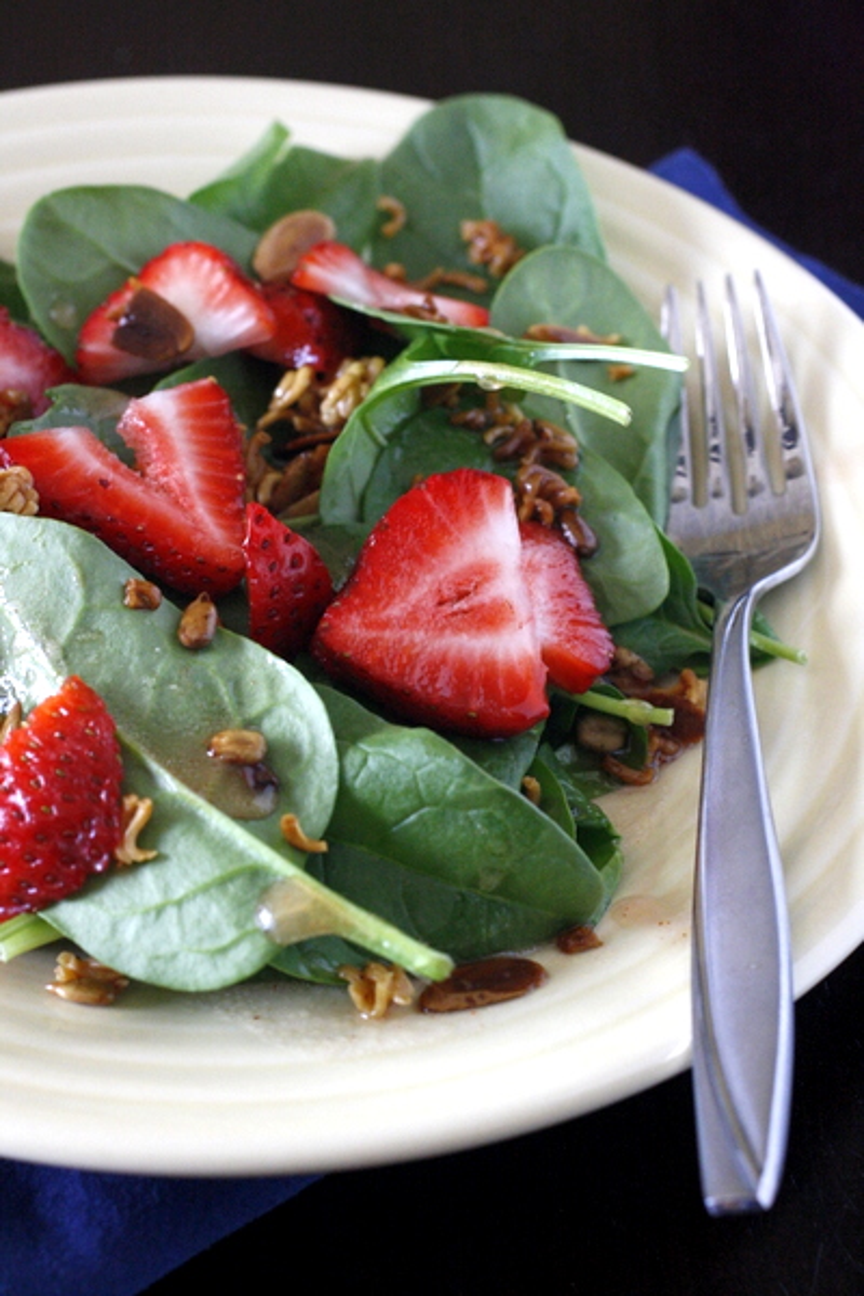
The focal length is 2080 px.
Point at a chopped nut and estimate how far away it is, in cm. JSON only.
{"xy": [482, 983], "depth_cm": 31.2}
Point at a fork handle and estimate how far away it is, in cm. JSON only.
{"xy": [737, 945], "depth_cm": 29.6}
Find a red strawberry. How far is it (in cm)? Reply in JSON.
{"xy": [441, 612], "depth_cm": 34.0}
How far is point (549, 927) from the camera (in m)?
0.320
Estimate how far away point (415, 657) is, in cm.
33.6
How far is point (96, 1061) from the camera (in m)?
0.293
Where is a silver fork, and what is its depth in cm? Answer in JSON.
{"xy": [735, 806], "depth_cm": 31.6}
